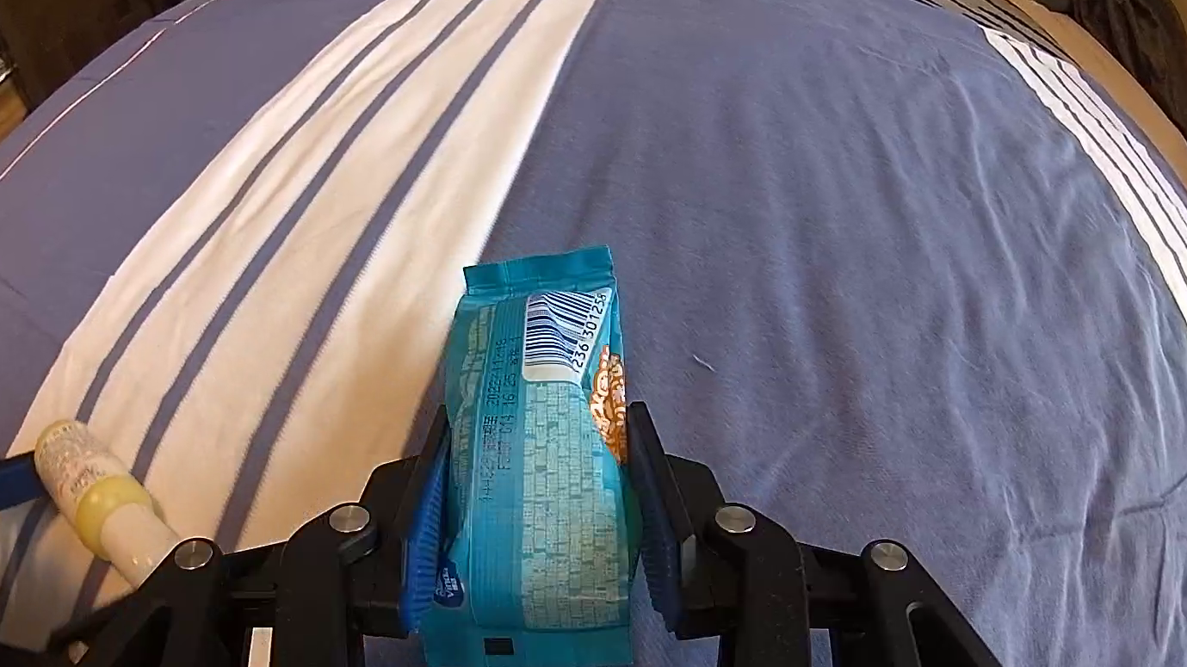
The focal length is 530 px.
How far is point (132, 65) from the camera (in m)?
0.461
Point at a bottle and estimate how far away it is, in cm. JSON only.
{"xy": [114, 515], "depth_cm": 11.0}
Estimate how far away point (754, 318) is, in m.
0.167
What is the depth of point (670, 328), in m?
0.167
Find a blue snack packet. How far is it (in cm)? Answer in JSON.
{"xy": [539, 539], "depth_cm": 8.7}
